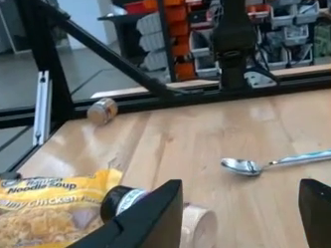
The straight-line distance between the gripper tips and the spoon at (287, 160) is 12.3 inches.
